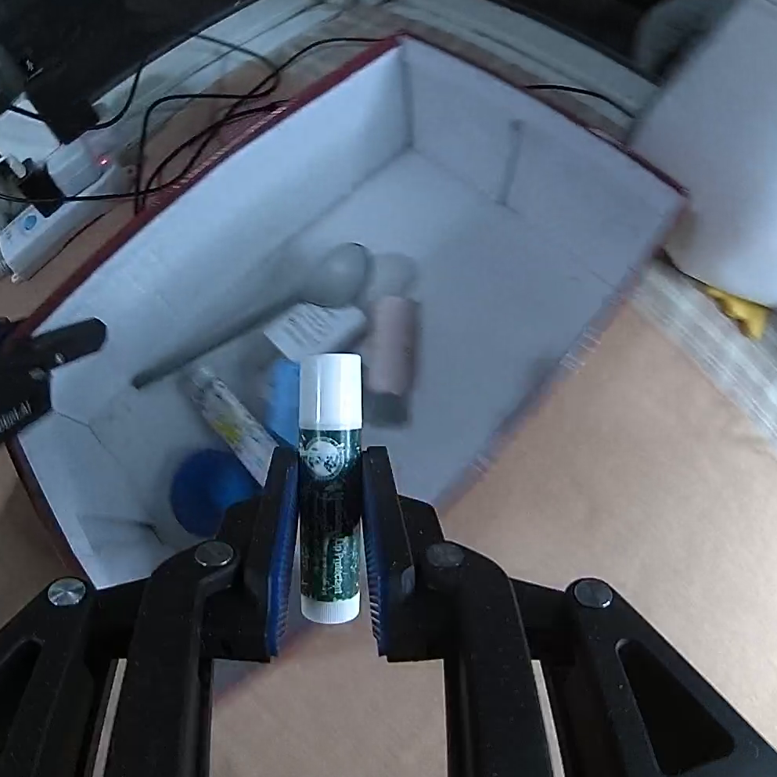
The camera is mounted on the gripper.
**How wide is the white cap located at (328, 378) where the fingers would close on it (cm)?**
1.5

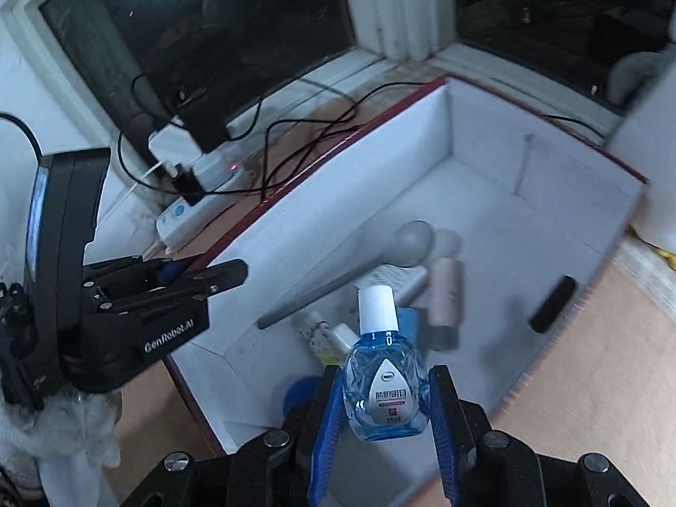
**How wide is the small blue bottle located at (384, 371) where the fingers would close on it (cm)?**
2.8

